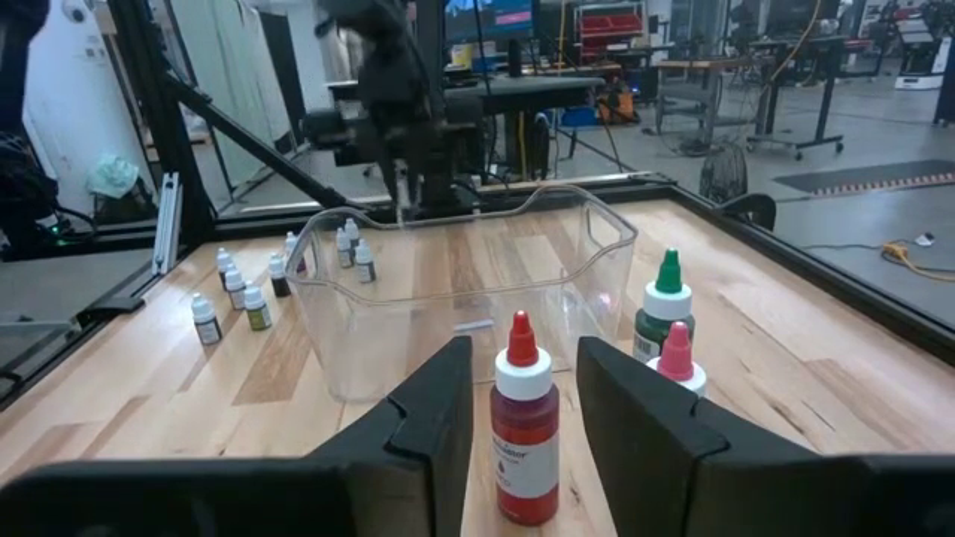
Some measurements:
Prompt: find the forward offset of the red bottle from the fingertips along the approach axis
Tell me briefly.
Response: 92 mm.

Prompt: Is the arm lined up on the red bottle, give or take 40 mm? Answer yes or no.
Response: No

